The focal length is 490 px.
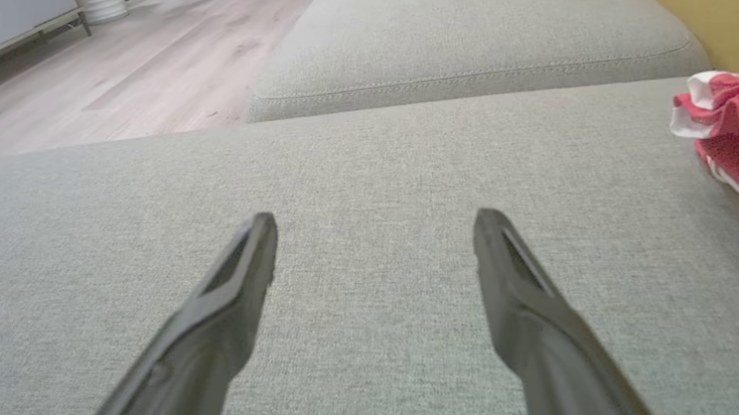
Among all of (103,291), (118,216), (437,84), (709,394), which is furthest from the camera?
(437,84)

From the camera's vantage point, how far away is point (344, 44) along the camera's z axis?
2.033ft

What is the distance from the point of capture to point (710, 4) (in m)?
0.545

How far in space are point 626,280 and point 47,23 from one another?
118.78 inches

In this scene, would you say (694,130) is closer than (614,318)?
No

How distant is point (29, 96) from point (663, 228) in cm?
235.7

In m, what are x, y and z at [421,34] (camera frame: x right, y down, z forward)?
(0.065, -0.215, 0.599)

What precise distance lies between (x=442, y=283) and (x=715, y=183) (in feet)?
0.506

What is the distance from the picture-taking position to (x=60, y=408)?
0.200 metres

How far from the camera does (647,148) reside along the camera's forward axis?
0.930ft

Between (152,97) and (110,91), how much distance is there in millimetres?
265

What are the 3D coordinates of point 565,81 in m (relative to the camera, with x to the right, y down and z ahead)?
(0.214, -0.137, 0.527)

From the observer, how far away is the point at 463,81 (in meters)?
0.542

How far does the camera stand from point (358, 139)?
1.158ft

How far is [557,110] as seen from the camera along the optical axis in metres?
0.349

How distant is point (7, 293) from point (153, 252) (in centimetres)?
8.2

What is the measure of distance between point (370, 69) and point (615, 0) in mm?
324

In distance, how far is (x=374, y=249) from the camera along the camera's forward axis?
24.3 cm

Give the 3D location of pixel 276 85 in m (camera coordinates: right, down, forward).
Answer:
(-0.115, -0.151, 0.601)

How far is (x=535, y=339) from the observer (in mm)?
78

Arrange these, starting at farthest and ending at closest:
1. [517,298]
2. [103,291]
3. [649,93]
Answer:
[649,93] > [103,291] > [517,298]

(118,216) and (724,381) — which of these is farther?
(118,216)

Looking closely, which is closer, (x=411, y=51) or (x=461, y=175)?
(x=461, y=175)
